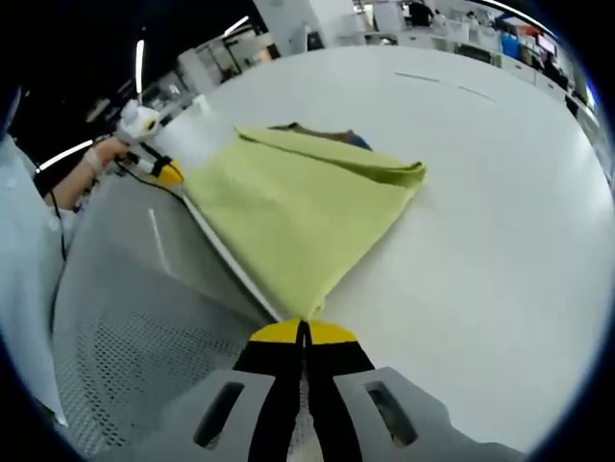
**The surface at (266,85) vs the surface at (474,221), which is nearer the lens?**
The surface at (474,221), it seems.

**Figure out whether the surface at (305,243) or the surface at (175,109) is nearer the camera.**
Closer: the surface at (305,243)

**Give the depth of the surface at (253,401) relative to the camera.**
Looks like 46mm.

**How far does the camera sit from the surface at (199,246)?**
It's about 246mm away.

